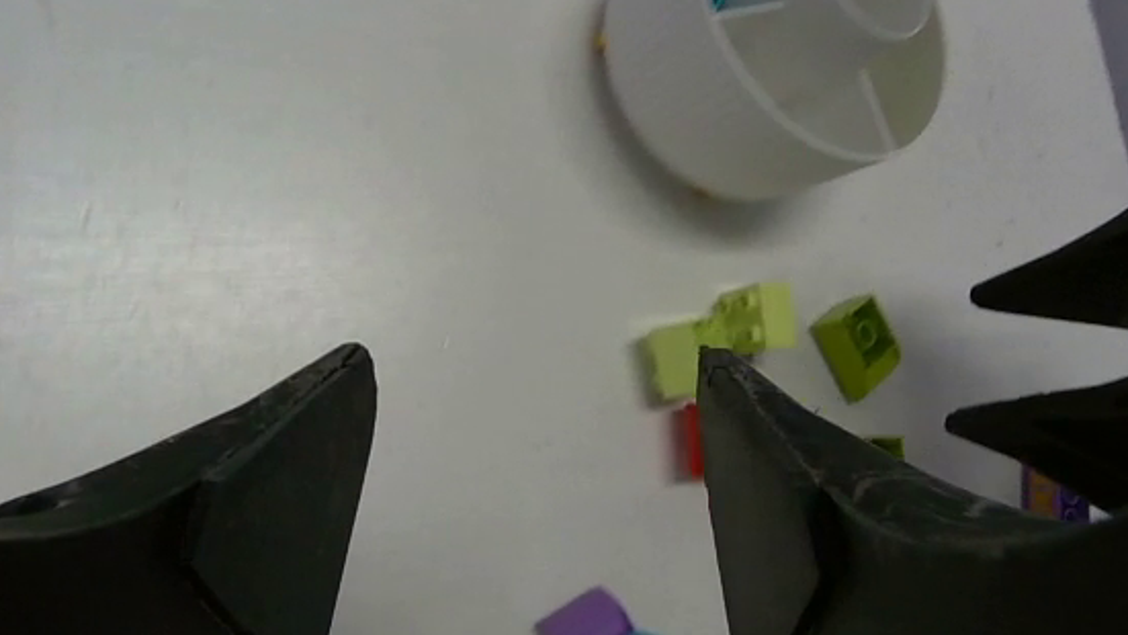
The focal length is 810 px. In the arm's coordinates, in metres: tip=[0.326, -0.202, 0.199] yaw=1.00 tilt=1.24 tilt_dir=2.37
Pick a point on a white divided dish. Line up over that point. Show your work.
White divided dish: at (729, 132)
Spot straight below the gripper: (309, 439)
Error right in the picture ≈ 0.140 m
Error up in the picture ≈ 0.126 m
Picture right, in the arm's axes = (cos(yaw), sin(yaw)) = (cos(1.00), sin(1.00)) = (0.540, 0.841)
Picture up, in the arm's axes = (-sin(yaw), cos(yaw)) = (-0.841, 0.540)
Move = error right * picture right + error up * picture up = 0.140 * (0.540, 0.841) + 0.126 * (-0.841, 0.540) = (-0.030, 0.186) m
Goal = tip + move = (0.326, -0.202) + (-0.030, 0.186) = (0.296, -0.016) m
Distance to move = sqrt((-0.030)^2 + 0.186^2) = 0.188 m
Lined up before moving (within 0.02 m)? 0.188 >= 0.02, so no
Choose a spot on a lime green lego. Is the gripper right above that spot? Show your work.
Lime green lego: at (856, 343)
Spot straight below the gripper: (309, 439)
Error right in the picture ≈ 0.266 m
Error up in the picture ≈ 0.059 m
Picture right, in the arm's axes = (cos(yaw), sin(yaw)) = (cos(1.00), sin(1.00)) = (0.540, 0.841)
Picture up, in the arm's axes = (-sin(yaw), cos(yaw)) = (-0.841, 0.540)
Move = error right * picture right + error up * picture up = 0.266 * (0.540, 0.841) + 0.059 * (-0.841, 0.540) = (0.094, 0.256) m
Goal = tip + move = (0.326, -0.202) + (0.094, 0.256) = (0.420, 0.054) m
Distance to move = sqrt(0.094^2 + 0.256^2) = 0.273 m
Lined up (within 0.02 m)? 0.273 >= 0.02, so no
